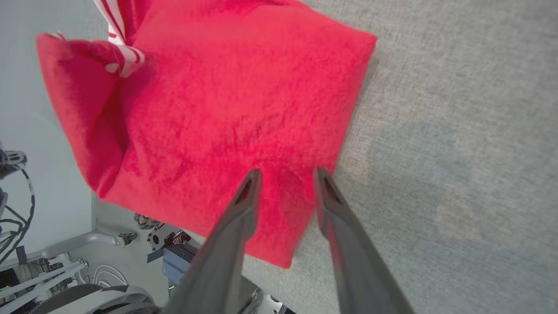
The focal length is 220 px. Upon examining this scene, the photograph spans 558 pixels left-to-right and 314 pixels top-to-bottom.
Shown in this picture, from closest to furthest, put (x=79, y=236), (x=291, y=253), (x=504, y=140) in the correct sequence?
(x=504, y=140) → (x=291, y=253) → (x=79, y=236)

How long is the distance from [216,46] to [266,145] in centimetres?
7.0

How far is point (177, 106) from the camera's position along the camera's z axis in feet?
0.504

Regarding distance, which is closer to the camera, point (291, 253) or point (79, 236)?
point (291, 253)

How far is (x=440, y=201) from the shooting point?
0.345 ft

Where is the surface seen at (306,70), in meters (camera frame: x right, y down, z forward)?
(0.016, -0.046, 0.117)

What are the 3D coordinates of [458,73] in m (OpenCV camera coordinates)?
(0.082, -0.038, 0.095)

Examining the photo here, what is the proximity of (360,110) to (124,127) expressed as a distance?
17.1 centimetres

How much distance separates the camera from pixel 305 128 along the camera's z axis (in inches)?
4.83

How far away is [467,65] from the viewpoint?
93 millimetres

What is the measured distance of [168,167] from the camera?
161 millimetres

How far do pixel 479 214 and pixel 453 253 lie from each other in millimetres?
24

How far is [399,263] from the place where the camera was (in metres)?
0.119

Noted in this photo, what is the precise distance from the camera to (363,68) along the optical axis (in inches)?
4.21

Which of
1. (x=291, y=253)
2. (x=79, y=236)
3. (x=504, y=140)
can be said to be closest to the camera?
(x=504, y=140)

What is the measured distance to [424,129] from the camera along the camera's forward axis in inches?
4.09

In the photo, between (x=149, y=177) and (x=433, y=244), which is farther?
(x=149, y=177)

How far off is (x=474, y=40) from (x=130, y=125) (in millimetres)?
216

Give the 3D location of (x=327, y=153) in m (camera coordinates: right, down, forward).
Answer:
(0.028, -0.002, 0.122)

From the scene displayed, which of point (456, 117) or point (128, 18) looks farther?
point (128, 18)

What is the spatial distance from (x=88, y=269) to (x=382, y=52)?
167.4 cm

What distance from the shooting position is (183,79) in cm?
15.2

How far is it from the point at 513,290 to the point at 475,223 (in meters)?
0.039
